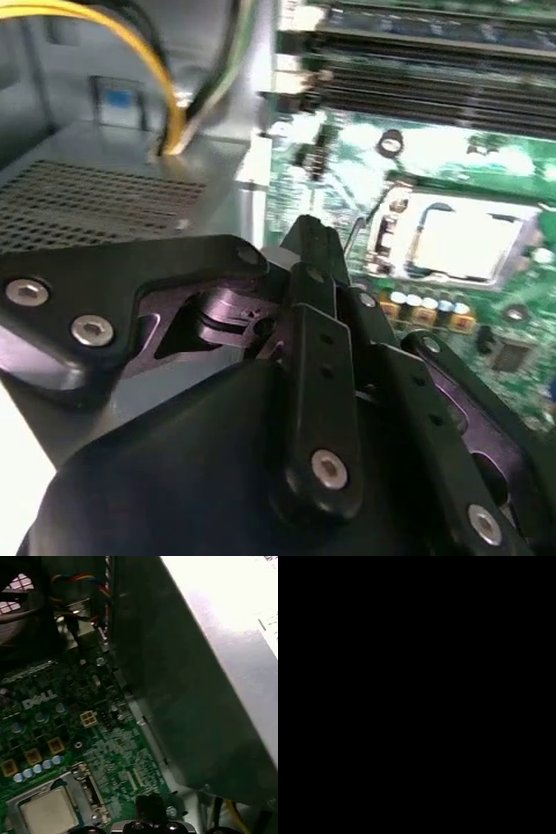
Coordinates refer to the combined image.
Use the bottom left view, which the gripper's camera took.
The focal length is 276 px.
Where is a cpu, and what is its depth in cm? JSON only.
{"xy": [48, 814], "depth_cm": 19.1}
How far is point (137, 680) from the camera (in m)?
0.195
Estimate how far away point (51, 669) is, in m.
0.220
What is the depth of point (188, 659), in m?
0.106
